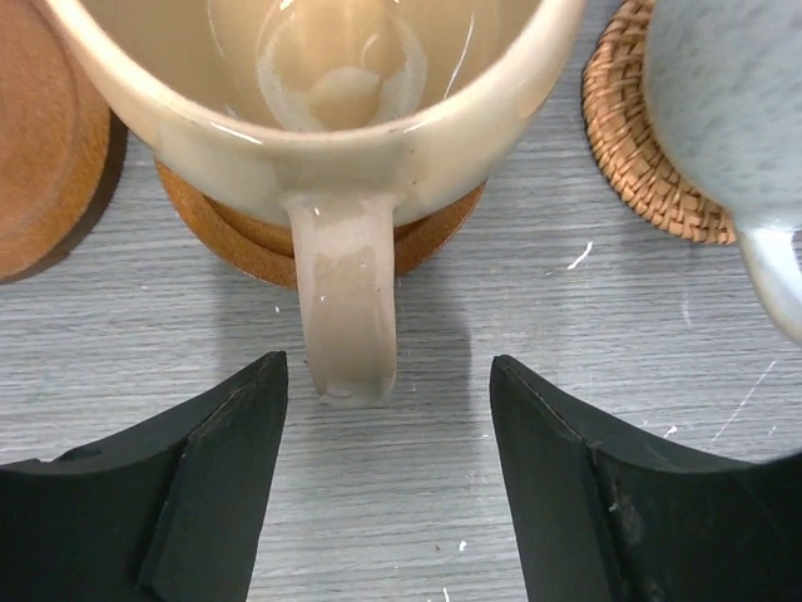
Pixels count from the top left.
Which side would I find the tan cup on relative to my fingers, left or right? Answer: left
Which side would I find the woven coaster at (639, 163) on relative to my fingers, left or right? Answer: right
Which side would I find the orange-brown coaster at (251, 245) on relative to my fingers, left or right? Answer: left
What is the projected distance from the fingertips to the woven coaster at (639, 163) along the approach direction? [centimeters] Answer: 6.0
Say the depth of the orange-brown coaster at (251, 245). [centimeters] Answer: 15.6
